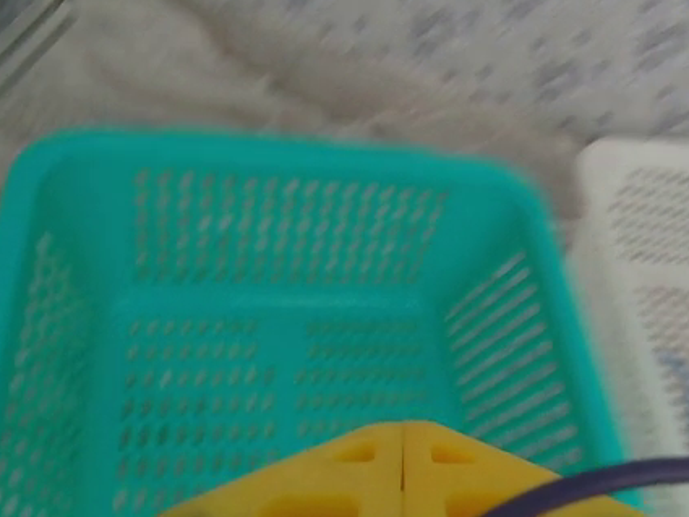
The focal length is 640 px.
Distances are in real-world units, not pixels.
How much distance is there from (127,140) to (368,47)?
306 mm

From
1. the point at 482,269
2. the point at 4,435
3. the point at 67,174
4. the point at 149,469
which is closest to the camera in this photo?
the point at 4,435

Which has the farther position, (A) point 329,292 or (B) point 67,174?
(A) point 329,292

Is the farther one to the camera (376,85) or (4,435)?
(376,85)

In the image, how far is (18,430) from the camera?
254 mm

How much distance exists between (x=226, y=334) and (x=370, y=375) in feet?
0.283

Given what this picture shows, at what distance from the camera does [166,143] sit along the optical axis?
0.308 m

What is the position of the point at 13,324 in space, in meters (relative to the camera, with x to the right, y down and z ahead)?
(-0.127, 0.025, 0.255)

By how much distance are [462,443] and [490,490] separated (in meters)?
0.012

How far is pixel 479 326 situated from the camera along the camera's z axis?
1.197 feet

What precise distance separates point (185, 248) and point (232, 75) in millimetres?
193

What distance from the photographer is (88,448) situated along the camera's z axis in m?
0.319

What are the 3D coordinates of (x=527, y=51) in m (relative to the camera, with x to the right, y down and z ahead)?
(0.153, -0.173, 0.512)

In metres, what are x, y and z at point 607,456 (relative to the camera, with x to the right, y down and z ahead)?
(0.114, 0.086, 0.272)

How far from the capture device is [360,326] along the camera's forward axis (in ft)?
1.286

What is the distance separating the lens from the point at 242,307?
1.256ft

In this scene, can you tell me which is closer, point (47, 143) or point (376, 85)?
point (47, 143)

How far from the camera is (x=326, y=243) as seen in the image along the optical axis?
0.367 metres

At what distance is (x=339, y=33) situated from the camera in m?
0.547

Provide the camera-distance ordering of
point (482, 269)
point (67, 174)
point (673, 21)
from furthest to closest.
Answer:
1. point (673, 21)
2. point (482, 269)
3. point (67, 174)

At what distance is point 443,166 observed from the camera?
342mm

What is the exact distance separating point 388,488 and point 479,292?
304 millimetres

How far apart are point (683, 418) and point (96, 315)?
1.195 feet
